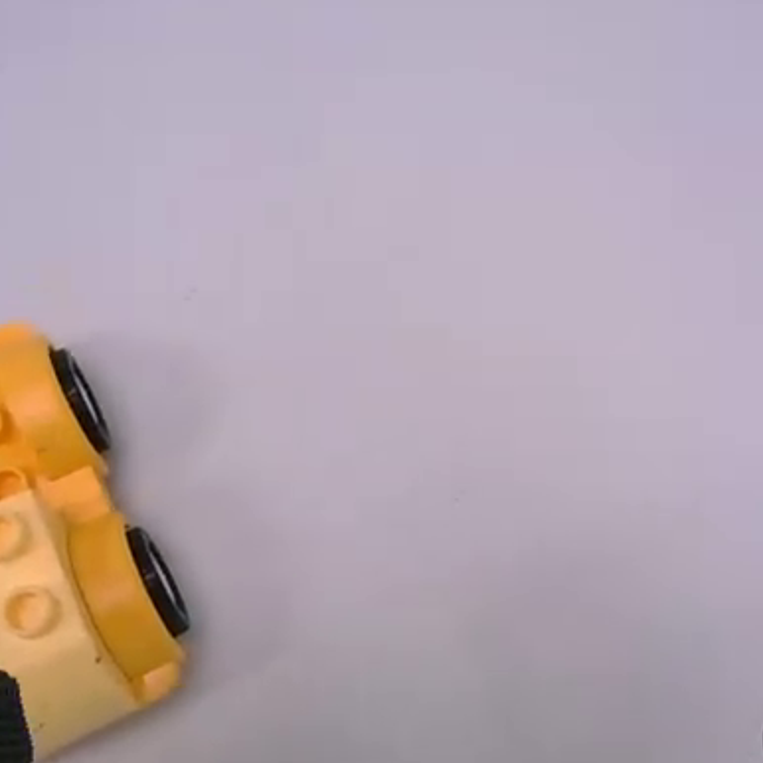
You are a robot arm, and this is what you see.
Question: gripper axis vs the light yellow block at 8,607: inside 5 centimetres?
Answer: No.

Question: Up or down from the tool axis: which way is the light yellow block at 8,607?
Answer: You'd move down.

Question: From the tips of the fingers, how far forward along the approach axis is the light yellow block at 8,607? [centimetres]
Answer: Something like 4.5 centimetres.

